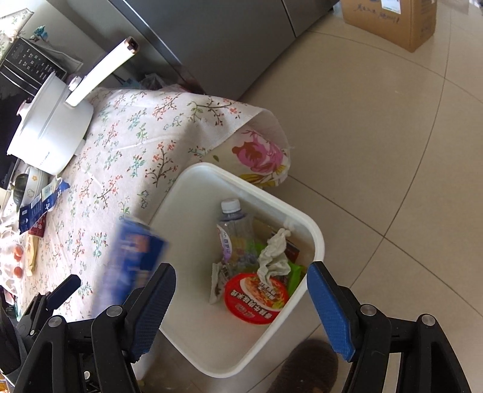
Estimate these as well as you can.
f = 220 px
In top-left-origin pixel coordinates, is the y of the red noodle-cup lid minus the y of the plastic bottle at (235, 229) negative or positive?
positive
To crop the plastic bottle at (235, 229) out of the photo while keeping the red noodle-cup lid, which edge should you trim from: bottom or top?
top
